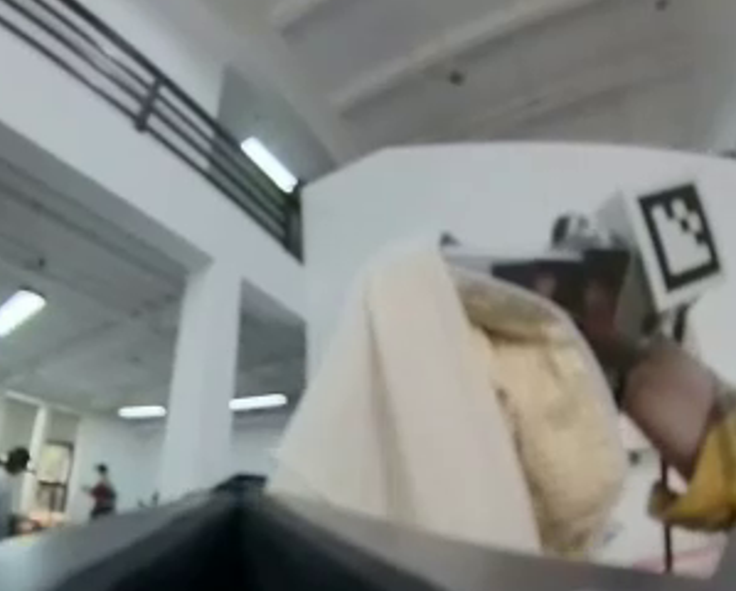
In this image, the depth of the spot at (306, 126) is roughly 416 cm.
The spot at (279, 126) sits 467 cm from the camera.
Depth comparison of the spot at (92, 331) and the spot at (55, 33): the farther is the spot at (92, 331).
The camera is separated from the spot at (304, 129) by 419 cm.
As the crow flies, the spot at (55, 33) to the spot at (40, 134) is 93 cm.
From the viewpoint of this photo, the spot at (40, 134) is 104 cm away.
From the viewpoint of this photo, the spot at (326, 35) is 447 cm away.
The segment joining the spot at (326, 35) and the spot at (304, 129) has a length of 155 cm.
